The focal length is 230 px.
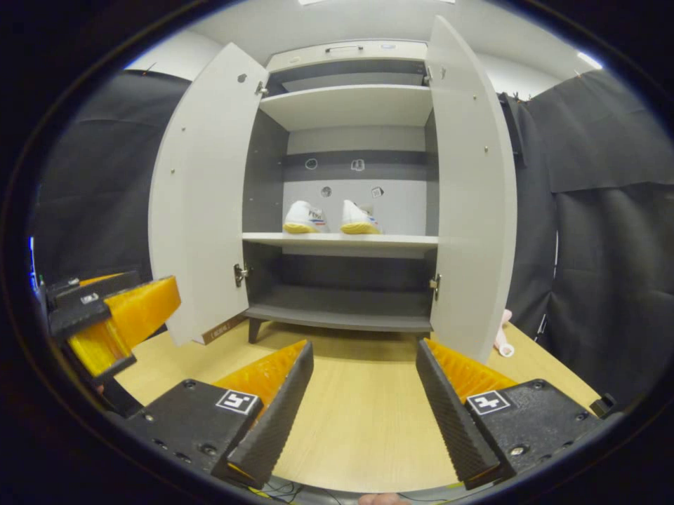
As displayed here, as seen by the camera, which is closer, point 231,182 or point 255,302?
point 231,182

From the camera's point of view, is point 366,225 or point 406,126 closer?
point 366,225

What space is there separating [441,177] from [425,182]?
0.284 m

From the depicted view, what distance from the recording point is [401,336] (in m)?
0.585

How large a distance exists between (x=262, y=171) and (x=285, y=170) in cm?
16.8

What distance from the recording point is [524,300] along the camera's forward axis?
0.799 m

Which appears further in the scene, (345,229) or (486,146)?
(345,229)

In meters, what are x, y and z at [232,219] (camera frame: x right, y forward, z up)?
(-0.245, 0.481, 0.088)

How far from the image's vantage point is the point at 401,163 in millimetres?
664

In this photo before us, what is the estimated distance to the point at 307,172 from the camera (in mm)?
743

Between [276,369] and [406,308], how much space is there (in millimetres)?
462

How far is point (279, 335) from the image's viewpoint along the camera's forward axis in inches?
23.64

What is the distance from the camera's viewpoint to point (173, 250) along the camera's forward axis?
1.035 feet

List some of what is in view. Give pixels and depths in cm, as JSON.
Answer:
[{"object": "bottom shelf", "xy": [340, 320], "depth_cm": 46.5}]

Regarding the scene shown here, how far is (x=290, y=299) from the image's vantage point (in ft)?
1.941

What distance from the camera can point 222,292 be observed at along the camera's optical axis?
0.445 metres

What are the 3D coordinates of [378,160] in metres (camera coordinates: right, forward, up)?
(0.131, 0.681, 0.350)

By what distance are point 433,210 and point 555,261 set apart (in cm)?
84.9
